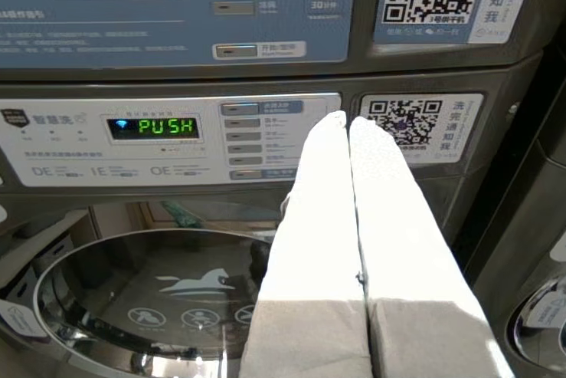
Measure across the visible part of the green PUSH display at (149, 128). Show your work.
Physical size ≈ 7.1 cm
Endpoints: (109, 129), (198, 128)
Size in the image = √((198 − 109)² + (129 − 128)²) = 89 px
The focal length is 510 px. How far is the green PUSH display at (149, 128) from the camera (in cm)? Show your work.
Depth = focal length × physical size / size in the image = 510 × 7.1 / 89 = 40.7 cm
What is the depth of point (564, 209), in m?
0.548
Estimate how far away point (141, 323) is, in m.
0.733
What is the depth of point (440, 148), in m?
0.463
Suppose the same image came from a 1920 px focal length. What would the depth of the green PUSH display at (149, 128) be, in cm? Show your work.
Depth = focal length × physical size / size in the image = 1920 × 7.1 / 89 = 153.2 cm
